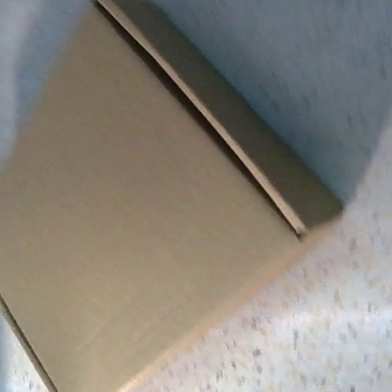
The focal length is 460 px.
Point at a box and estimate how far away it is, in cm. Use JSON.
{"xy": [142, 240], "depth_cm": 20.9}
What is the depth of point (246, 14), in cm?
21.1
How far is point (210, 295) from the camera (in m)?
0.192
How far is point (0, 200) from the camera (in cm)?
26.9
